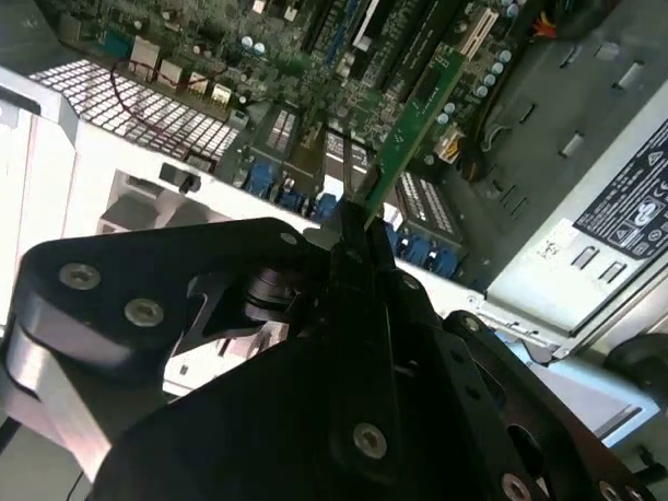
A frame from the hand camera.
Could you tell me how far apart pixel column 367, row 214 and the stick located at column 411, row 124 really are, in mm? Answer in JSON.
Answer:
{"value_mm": 37}
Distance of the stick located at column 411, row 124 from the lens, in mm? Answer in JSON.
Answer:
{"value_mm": 158}
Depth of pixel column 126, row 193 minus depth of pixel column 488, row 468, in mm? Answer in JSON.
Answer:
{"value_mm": 322}
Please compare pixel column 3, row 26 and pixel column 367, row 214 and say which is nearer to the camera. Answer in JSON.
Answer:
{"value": "pixel column 367, row 214"}
